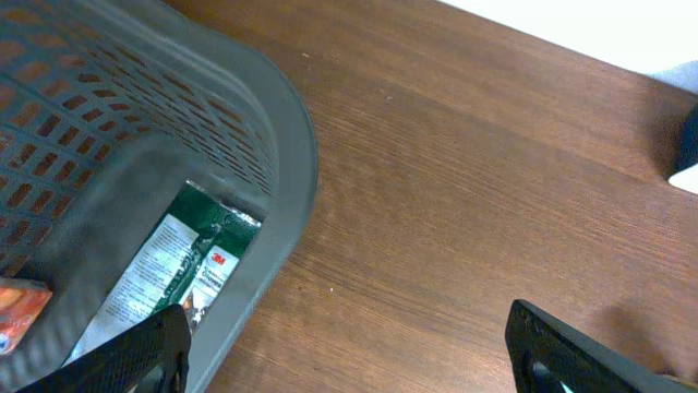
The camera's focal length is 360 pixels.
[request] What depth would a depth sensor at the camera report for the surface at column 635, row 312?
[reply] 0.421 m
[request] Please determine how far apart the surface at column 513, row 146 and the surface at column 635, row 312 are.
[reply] 0.246 m
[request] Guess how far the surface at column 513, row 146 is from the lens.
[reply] 0.462 m
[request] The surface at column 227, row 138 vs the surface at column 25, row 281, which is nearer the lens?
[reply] the surface at column 227, row 138
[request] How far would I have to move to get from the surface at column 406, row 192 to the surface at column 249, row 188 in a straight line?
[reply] 0.190 m
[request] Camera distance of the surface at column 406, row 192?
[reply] 0.446 m
